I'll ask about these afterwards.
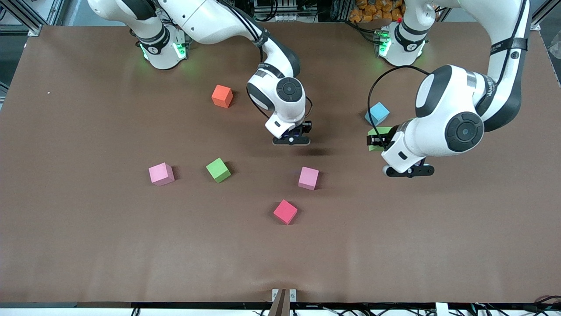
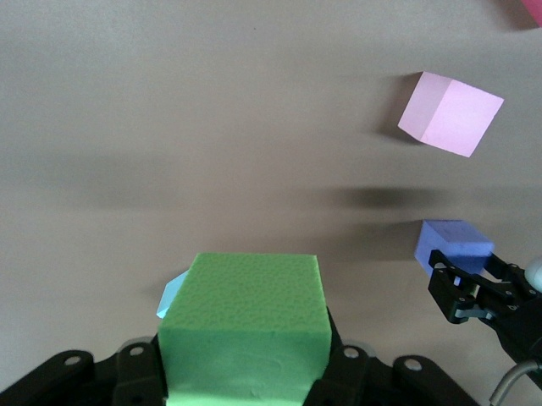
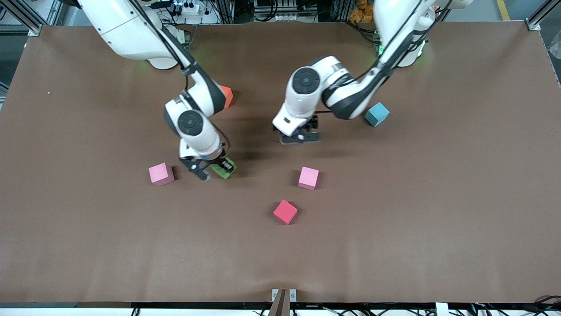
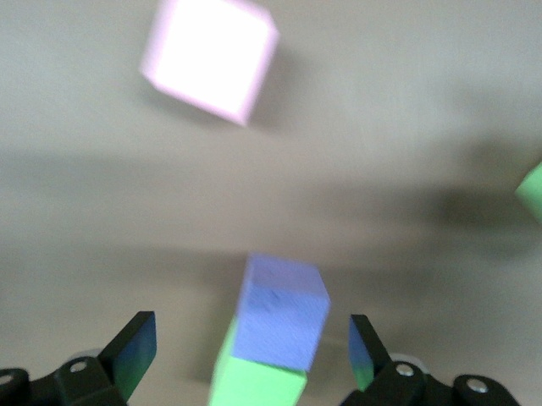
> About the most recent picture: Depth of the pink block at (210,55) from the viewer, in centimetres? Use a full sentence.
The camera sees the pink block at (210,55) at a depth of 19.4 cm.
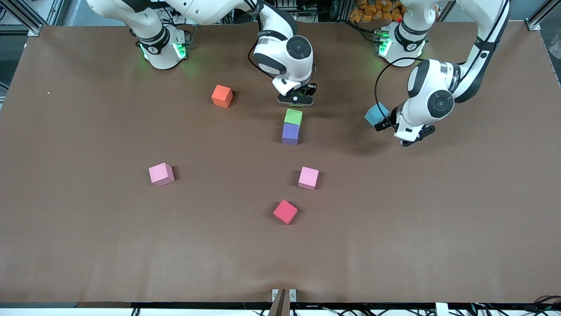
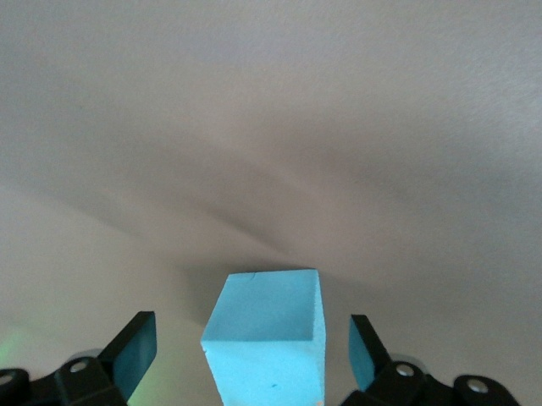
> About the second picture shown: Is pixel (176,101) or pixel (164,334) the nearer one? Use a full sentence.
Comparing pixel (176,101) and pixel (164,334), the smaller distance from the camera belongs to pixel (164,334).
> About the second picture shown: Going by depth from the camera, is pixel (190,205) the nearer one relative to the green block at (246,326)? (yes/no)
No
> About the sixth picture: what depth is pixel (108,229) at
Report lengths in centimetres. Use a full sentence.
Pixel (108,229) appears at a camera distance of 22.4 cm.
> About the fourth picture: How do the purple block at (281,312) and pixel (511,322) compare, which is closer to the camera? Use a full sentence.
Comparing the purple block at (281,312) with pixel (511,322), the nearer to the camera is the purple block at (281,312).
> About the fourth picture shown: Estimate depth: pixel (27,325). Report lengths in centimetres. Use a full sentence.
Measured from the camera, pixel (27,325) is 29.1 cm away.
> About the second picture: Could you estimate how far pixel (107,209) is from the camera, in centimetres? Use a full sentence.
The depth of pixel (107,209) is 40.8 cm.
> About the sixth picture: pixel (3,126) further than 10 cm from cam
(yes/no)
Yes
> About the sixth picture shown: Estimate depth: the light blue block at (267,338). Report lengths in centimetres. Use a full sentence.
In camera coordinates, the light blue block at (267,338) has a depth of 17.1 cm.
